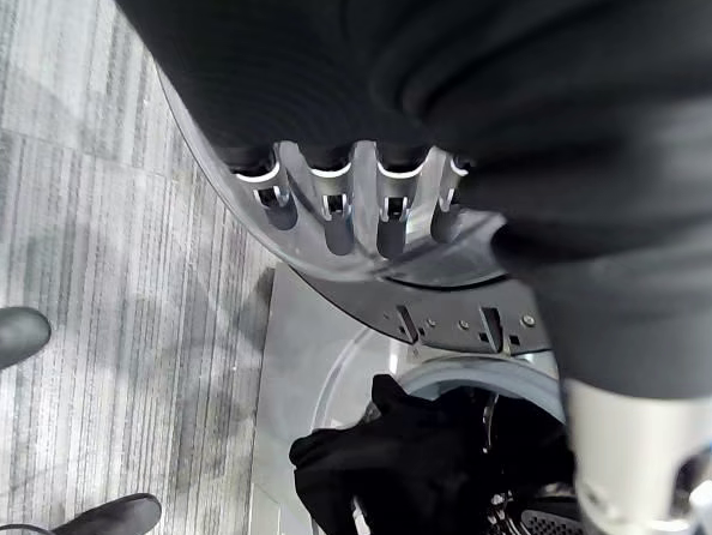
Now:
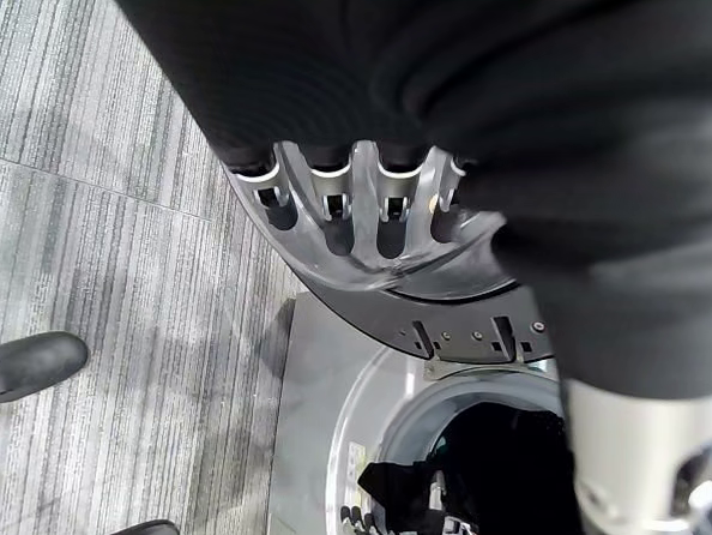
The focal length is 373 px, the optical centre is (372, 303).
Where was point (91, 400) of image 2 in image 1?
[59, 377]
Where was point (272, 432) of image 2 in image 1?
[253, 405]
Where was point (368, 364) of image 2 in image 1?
[350, 342]
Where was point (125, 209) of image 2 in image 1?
[81, 168]
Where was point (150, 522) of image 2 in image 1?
[130, 496]
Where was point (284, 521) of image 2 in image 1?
[267, 492]
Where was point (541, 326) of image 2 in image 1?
[531, 321]
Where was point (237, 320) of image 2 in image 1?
[213, 291]
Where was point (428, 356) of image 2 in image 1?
[412, 341]
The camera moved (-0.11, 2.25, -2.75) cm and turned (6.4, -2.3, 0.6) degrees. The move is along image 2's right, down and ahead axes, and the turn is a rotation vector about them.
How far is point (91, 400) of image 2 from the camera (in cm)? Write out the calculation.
Same point in image 1: (59, 377)
Lens distortion: small
Corrected for the turn = (59, 377) rotated by (-6.4, 2.3, -0.6) degrees = (76, 422)
Parallax in y = 422 - 400 = 22 px
Pixels from centre = 422 - 303 = 119 px
Depth = (focal length × move down - pixels from centre × move ahead) / parallax = (373 × 2.25 - 119 × (-2.75)) / 22 = (839.25 - (-327.25)) / 22 = 1166.5 / 22 = 53.0 cm
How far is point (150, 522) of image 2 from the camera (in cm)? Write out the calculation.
Same point in image 1: (130, 496)
Lens distortion: small
Corrected for the turn = (130, 496) rotated by (-6.4, 2.3, -0.6) degrees = (138, 549)
Parallax in y = 549 - 522 = 27 px
Pixels from centre = 549 - 303 = 246 px
Depth = (focal length × move down - pixels from centre × move ahead) / parallax = (373 × 2.25 - 246 × (-2.75)) / 27 = (839.25 - (-676.5)) / 27 = 1515.75 / 27 = 56.1 cm
